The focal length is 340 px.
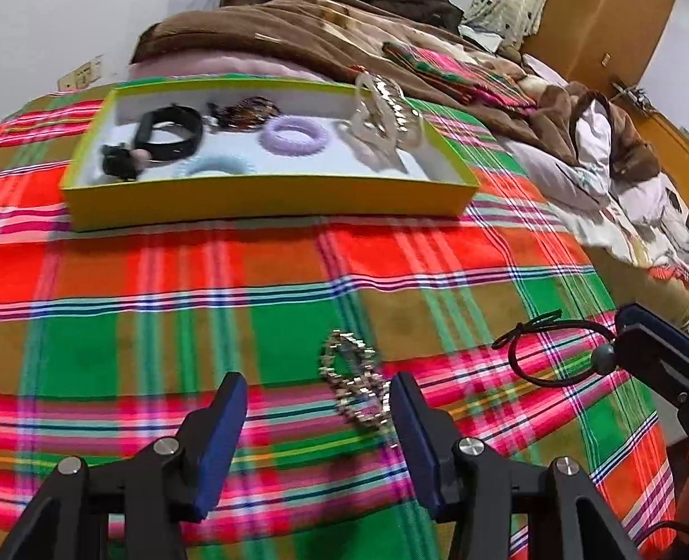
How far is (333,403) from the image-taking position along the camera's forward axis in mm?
146

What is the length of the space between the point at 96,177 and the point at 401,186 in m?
0.211

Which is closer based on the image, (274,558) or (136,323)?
(274,558)

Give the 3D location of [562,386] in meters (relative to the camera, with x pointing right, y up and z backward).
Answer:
(0.146, -0.068, -0.186)

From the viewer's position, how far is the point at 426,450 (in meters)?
0.078

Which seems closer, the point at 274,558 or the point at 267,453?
the point at 274,558

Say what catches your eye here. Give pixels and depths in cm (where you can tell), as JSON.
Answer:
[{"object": "small black bead ornament", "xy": [118, 161], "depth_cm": 17.5}, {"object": "dark beaded bracelet", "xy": [243, 111]}, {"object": "black band", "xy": [171, 133]}, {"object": "brown blanket", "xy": [321, 30], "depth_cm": 56.7}, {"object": "lilac coiled hair tie", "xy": [295, 133]}, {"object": "pale blue coiled hair tie", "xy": [216, 165]}]

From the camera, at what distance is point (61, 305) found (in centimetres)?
13.0

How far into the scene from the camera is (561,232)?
0.994 ft

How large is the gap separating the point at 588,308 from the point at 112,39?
1554 millimetres

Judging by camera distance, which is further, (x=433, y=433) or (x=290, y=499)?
(x=290, y=499)

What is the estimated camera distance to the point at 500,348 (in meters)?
0.192

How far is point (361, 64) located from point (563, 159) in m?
0.468

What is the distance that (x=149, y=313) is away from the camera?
145 mm

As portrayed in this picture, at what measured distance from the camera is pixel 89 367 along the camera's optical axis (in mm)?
120

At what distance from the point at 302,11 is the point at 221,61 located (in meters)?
0.396

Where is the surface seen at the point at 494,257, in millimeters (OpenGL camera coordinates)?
(112, 17, -238)

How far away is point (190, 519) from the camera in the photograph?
58 millimetres
